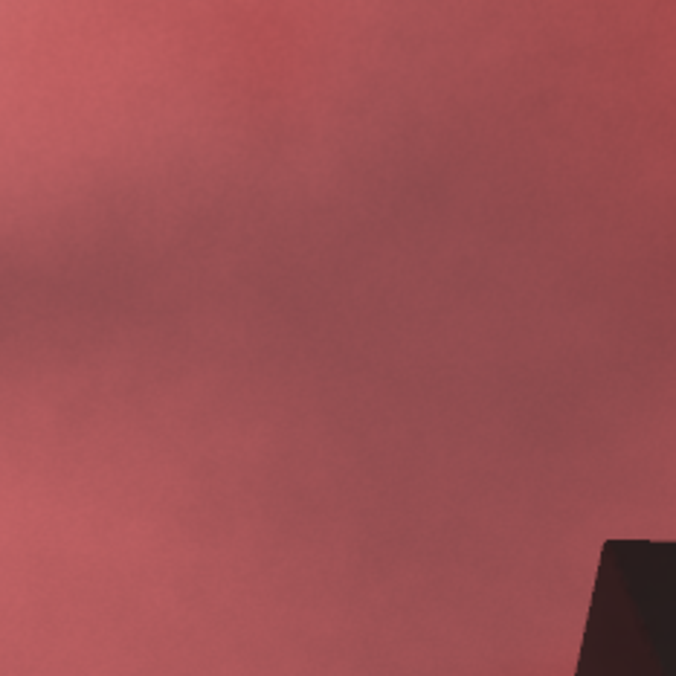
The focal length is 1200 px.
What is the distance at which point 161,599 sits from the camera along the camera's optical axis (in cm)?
17.0

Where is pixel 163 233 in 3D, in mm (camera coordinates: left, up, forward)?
(21, 13, 143)

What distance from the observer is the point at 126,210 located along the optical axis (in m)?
0.140

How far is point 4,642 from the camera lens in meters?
0.168

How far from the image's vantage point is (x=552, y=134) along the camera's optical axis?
0.148 meters

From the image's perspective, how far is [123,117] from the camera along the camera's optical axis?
0.441 feet

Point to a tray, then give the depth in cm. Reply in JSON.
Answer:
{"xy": [245, 204], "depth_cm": 14.3}

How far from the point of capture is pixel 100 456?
156mm

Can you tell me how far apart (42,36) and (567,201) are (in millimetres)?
68

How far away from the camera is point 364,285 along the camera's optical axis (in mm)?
153

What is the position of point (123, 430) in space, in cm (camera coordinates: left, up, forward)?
(2.8, -1.2, 15.5)

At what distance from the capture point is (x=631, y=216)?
0.156m
